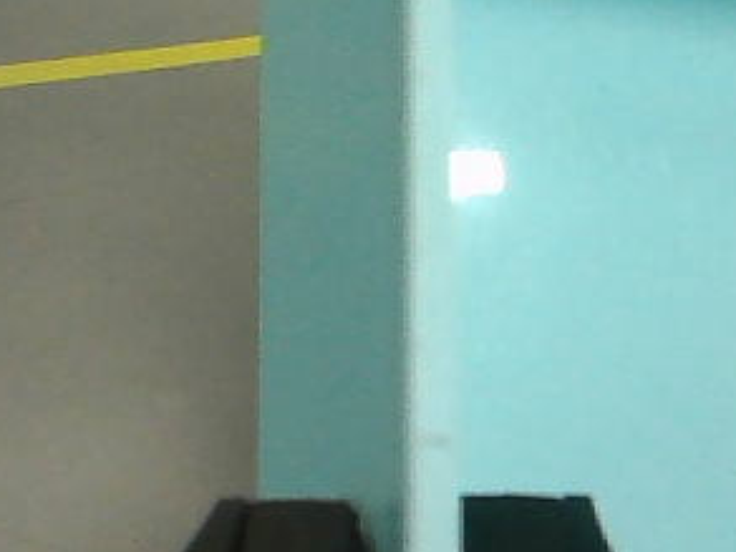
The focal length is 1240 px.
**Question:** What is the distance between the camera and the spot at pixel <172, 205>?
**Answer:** About 168.8 centimetres from the camera.

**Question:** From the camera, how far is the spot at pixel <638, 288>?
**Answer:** Close to 22.5 centimetres.

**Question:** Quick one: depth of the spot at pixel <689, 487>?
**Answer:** Roughly 21.9 centimetres.

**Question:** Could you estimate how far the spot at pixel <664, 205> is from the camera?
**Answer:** The depth is 22.9 centimetres.

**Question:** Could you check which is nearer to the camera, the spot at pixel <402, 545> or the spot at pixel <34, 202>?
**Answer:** Should be the spot at pixel <402, 545>.

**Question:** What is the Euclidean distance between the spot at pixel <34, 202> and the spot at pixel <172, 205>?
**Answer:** Straight line: 18.0 centimetres.

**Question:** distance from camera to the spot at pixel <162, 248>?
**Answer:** It's about 165.6 centimetres away.

